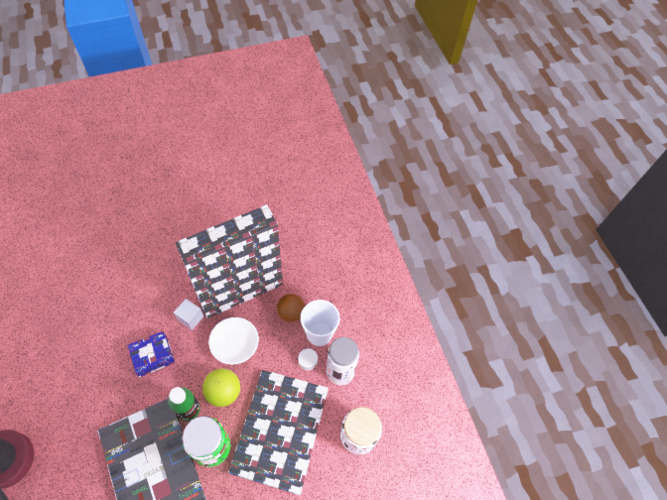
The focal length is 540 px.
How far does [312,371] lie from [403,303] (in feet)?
0.923

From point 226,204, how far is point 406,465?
78.8 cm

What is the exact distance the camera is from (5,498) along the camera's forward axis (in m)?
0.804

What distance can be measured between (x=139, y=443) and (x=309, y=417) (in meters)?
0.363

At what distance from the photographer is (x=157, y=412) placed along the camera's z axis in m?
1.163

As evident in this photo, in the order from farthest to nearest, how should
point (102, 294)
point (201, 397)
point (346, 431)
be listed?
point (102, 294), point (201, 397), point (346, 431)

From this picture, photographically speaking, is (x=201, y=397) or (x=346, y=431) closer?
(x=346, y=431)

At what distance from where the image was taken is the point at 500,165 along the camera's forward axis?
246.8 centimetres

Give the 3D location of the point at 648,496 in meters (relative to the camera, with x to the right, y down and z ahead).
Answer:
(1.020, 0.800, 1.811)

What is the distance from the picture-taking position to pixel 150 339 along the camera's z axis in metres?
1.226

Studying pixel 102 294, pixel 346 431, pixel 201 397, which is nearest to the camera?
pixel 346 431

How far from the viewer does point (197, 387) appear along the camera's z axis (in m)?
1.210

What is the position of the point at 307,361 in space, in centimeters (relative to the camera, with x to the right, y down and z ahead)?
(-6.0, 25.3, 122.9)

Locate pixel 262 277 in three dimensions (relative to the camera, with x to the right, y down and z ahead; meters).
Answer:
(-0.166, 0.064, 1.257)

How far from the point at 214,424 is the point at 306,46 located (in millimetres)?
1249

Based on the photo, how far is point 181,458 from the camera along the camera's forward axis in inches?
44.05

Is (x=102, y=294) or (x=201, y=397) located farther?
(x=102, y=294)

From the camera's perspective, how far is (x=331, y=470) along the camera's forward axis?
113.8 centimetres

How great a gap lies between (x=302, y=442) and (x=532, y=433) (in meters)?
1.078

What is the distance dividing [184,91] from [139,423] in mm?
1000

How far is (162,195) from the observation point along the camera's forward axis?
146.2 cm

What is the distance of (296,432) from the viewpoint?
3.793 feet
